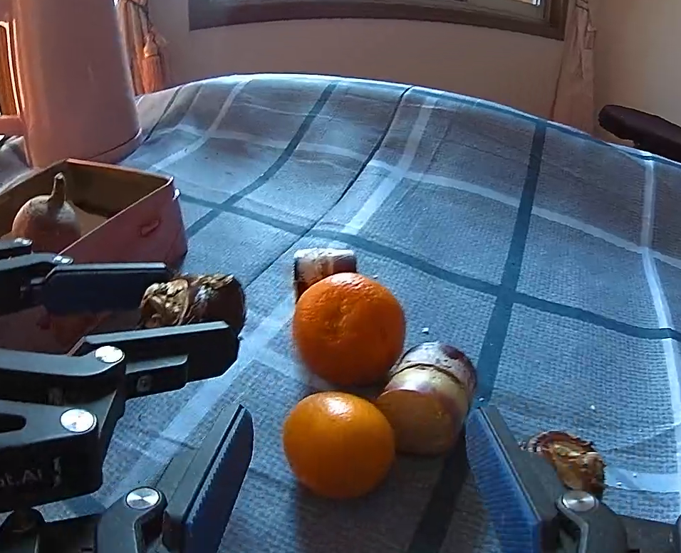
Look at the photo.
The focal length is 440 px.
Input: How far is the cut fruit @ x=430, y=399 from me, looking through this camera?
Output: Approximately 0.142 m.
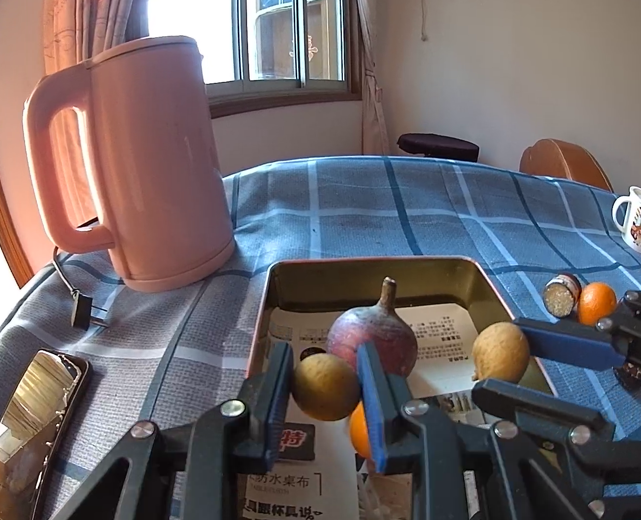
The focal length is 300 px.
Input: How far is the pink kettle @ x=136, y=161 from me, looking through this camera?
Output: Approximately 0.206 m.
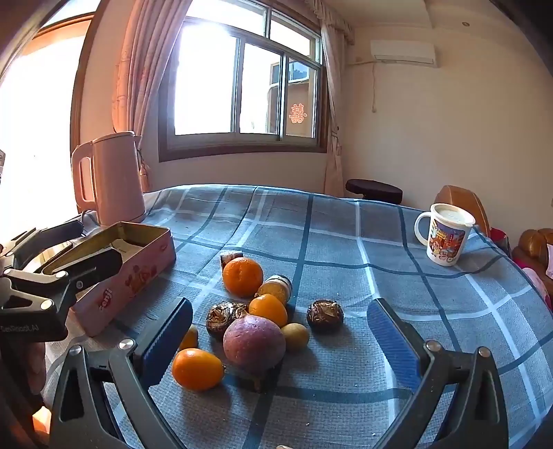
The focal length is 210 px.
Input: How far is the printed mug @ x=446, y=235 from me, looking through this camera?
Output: Approximately 0.289 m.
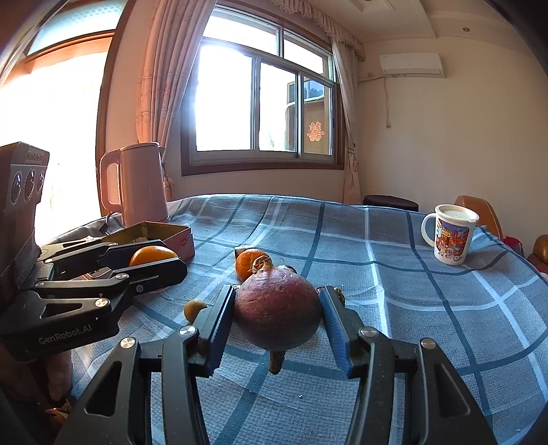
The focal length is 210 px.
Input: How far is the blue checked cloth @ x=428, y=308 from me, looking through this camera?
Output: Approximately 0.200 m.
